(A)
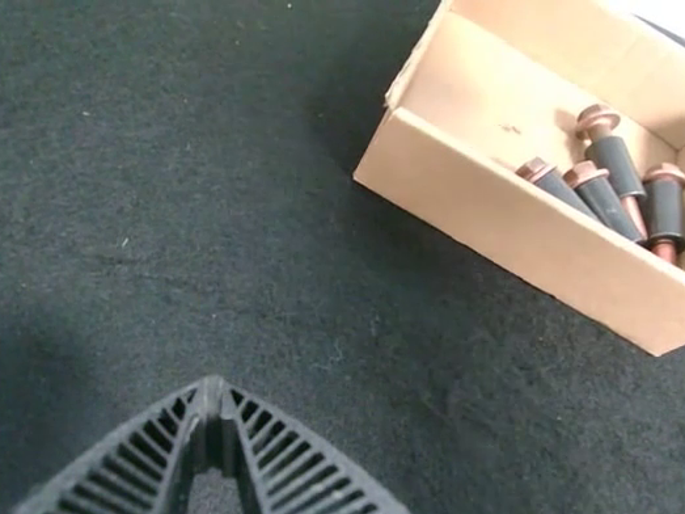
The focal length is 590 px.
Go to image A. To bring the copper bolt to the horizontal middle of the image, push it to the left.
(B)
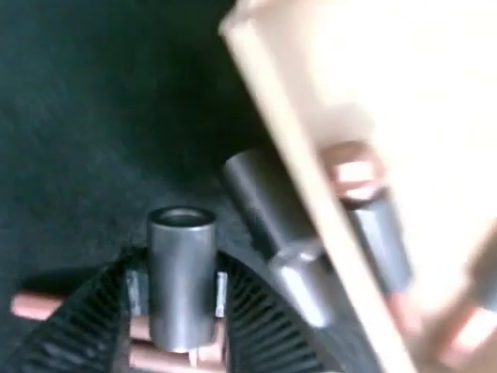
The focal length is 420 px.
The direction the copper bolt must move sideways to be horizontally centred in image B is right.
